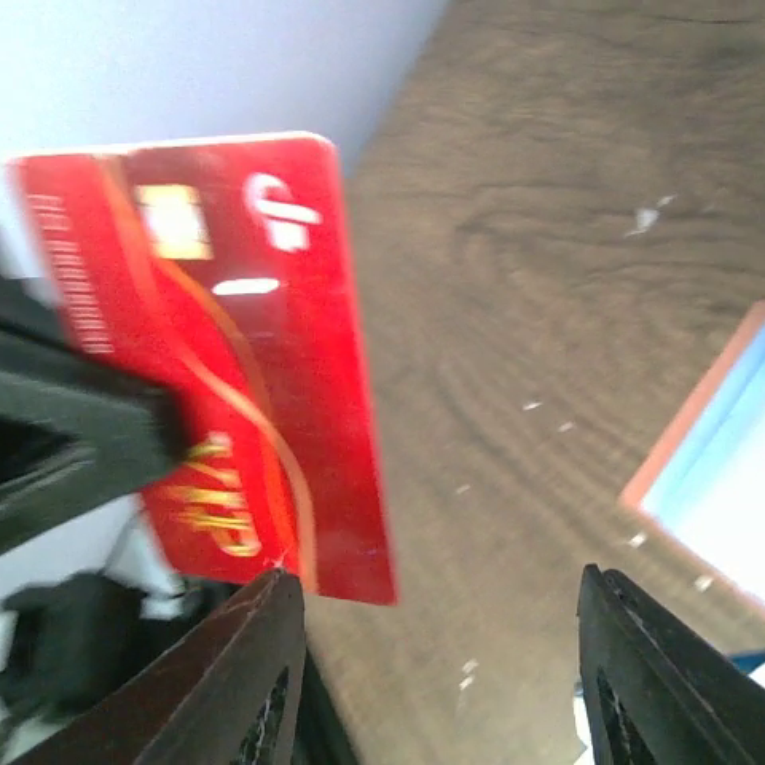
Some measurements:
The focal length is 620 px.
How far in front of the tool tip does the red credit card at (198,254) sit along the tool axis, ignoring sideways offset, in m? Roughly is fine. 0.02 metres.
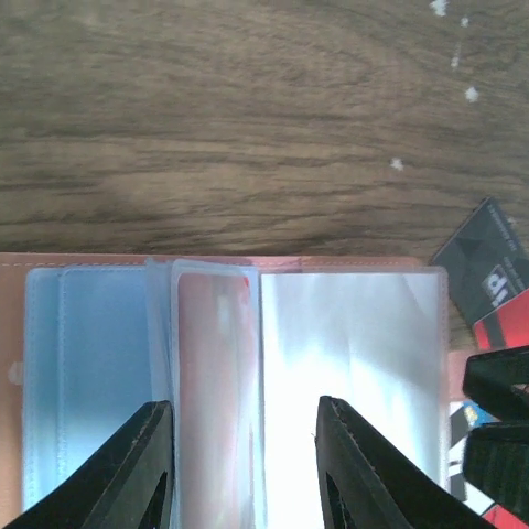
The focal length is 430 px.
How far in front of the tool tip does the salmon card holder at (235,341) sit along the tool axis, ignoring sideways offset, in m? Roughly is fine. 0.05 metres.
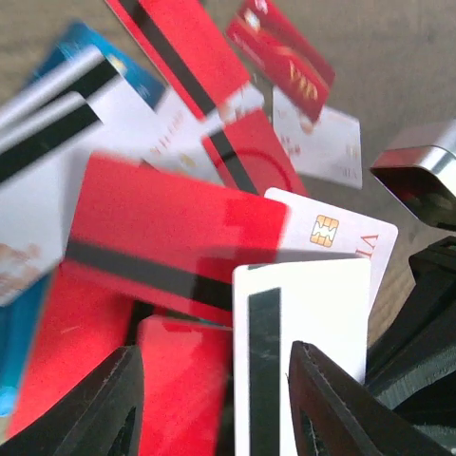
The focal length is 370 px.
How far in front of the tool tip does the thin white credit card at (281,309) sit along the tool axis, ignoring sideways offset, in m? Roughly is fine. 0.04 metres.
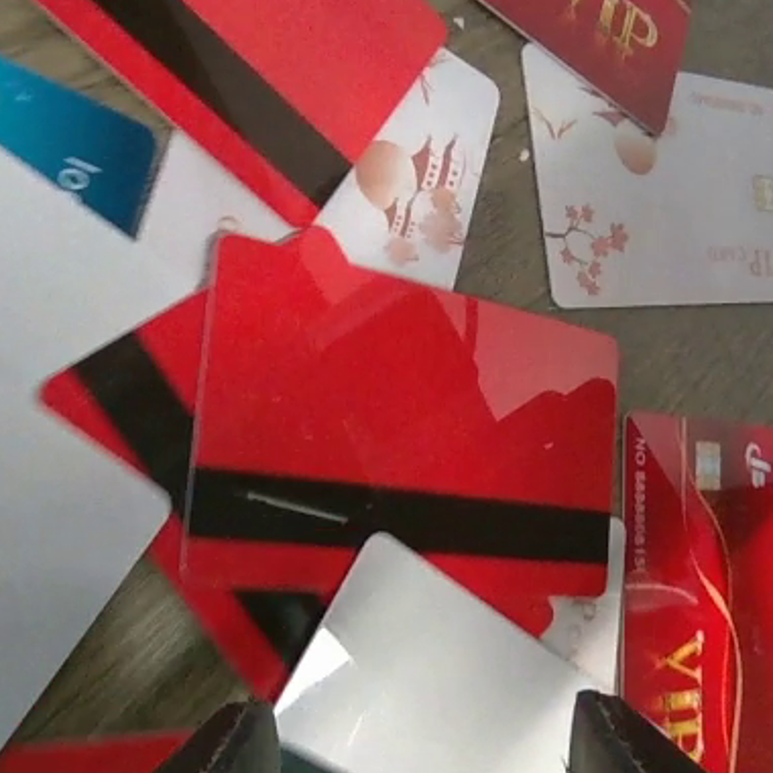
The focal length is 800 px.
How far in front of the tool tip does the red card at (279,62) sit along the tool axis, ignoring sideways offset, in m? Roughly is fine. 0.07 metres.
